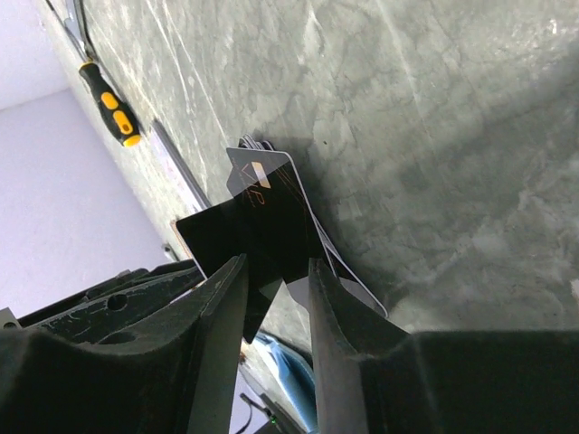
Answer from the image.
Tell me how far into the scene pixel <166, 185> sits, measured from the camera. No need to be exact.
Approx. 41 cm
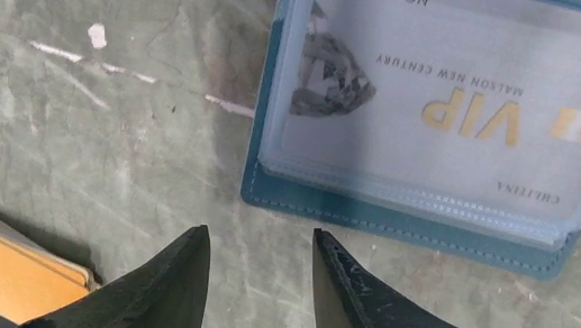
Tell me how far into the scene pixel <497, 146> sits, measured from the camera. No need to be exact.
Approx. 13 cm
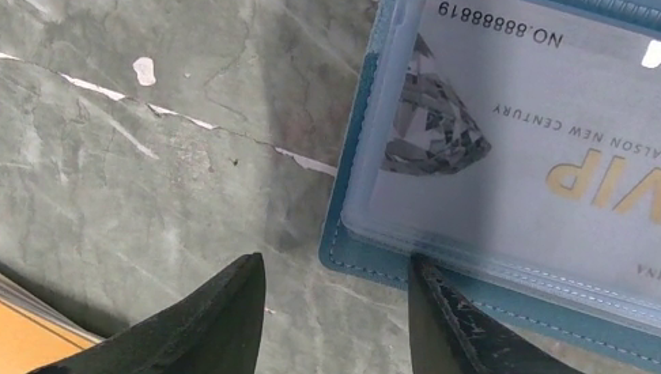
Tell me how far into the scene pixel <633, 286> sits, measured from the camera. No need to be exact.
Approx. 13 cm
